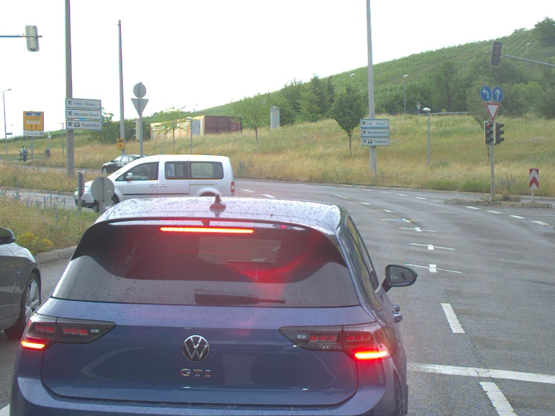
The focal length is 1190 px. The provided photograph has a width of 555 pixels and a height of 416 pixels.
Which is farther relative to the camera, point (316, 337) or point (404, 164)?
point (404, 164)

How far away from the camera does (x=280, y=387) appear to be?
4.71 metres

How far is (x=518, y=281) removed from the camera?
18.7 meters

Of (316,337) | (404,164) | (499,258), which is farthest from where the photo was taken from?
(404,164)

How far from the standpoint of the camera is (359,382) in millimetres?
4744

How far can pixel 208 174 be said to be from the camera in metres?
35.3

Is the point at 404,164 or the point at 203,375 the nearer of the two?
the point at 203,375

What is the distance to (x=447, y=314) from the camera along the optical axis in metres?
14.5

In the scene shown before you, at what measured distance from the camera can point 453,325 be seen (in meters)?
13.6

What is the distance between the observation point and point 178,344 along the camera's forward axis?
4.72 meters

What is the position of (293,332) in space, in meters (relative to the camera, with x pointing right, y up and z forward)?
(0.06, -0.49, 4.71)

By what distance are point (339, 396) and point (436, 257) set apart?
18374 millimetres

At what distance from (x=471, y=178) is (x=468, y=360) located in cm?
5041

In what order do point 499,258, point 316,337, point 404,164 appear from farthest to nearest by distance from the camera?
point 404,164 → point 499,258 → point 316,337

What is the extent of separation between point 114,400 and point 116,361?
0.16m

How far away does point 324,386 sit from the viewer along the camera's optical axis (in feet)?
15.5

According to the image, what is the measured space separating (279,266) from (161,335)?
55cm

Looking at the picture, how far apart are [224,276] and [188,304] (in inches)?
7.7

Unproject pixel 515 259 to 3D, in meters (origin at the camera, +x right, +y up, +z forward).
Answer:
(4.60, -0.98, 23.03)

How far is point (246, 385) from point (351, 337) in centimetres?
46

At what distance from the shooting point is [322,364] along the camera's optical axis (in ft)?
15.5

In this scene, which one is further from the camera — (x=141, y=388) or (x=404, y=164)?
(x=404, y=164)

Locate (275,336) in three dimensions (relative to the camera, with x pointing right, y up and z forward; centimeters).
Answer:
(-1, -50, 469)
